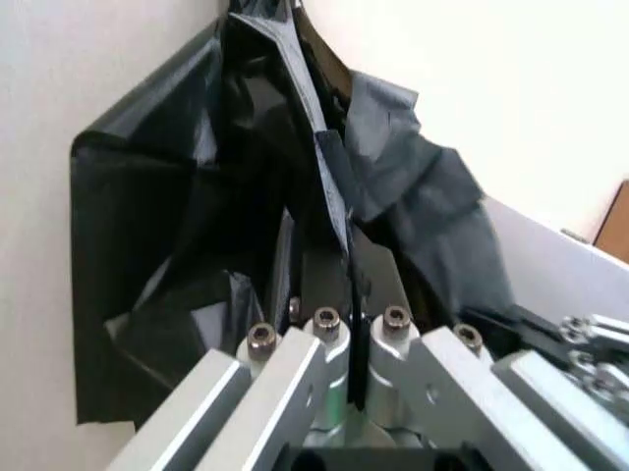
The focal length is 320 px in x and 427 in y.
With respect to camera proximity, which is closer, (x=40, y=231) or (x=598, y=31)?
(x=40, y=231)

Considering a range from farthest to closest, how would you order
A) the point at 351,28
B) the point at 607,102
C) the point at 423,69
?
the point at 607,102 → the point at 423,69 → the point at 351,28

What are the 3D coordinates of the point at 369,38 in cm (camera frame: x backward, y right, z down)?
(-43.3, 7.5, -20.2)

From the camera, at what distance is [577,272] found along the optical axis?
0.575 m

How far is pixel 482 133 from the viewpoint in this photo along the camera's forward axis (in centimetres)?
66.3

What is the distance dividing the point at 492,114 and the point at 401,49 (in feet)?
1.016

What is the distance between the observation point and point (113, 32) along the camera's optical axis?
0.915 ft

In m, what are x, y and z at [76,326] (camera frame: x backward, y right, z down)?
(-0.268, -0.201, 0.057)

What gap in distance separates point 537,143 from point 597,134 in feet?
1.247

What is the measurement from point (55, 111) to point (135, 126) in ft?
0.386

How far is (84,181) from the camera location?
0.226 m

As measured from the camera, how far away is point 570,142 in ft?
3.022

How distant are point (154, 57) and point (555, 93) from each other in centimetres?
89.6

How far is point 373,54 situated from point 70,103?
357 mm

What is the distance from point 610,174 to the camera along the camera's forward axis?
4.038 ft

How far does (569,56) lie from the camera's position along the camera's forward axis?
0.757 metres

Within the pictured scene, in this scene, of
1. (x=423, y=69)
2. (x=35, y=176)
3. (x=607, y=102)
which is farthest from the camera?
(x=607, y=102)

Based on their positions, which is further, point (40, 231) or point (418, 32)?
point (418, 32)

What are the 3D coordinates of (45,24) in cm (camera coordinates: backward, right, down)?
(-25.4, -21.4, -12.8)

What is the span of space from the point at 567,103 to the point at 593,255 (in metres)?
0.439

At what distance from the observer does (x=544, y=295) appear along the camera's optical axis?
0.618 metres

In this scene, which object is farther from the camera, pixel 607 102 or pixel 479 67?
pixel 607 102

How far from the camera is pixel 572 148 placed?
0.946 metres
